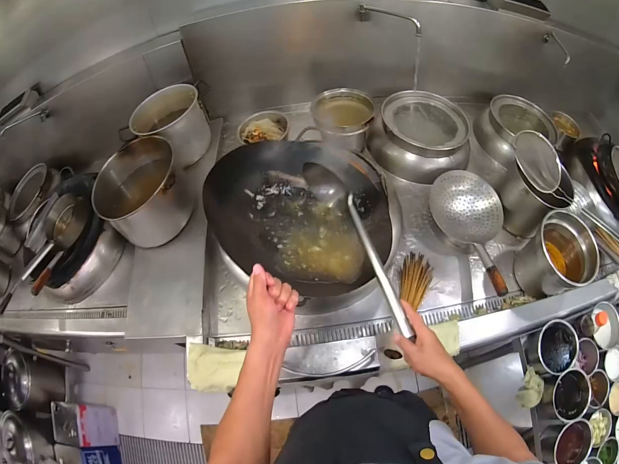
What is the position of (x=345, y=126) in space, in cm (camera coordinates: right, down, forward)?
(11.8, -36.4, 101.9)

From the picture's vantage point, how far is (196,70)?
3.539ft

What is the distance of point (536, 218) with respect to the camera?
2.580ft

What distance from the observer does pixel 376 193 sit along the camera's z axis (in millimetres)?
802

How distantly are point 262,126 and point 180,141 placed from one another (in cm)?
31.6

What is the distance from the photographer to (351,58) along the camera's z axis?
46.54 inches

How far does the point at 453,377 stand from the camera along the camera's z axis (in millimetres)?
417

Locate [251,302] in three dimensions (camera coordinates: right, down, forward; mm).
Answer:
(-94, 111, 482)

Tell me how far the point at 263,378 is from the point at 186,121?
0.904 m

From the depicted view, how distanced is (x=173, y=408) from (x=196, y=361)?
3.581 feet

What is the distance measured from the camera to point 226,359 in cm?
74.9

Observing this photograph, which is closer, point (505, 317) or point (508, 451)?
point (508, 451)

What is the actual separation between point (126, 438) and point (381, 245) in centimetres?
190.3

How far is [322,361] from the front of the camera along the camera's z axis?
0.724m

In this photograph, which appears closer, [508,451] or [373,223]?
[508,451]

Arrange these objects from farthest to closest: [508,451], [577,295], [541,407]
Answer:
[577,295] → [541,407] → [508,451]

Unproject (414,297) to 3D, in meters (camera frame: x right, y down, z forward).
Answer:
(0.269, 0.167, 0.752)

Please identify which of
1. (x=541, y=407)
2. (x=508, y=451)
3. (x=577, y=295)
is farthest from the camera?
(x=577, y=295)

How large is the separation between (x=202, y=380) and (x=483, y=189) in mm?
1037

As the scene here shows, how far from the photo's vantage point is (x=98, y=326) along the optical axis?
82.8 cm

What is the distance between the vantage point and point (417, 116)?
3.399 ft

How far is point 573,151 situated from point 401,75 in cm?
93.0

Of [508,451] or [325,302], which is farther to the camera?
[325,302]
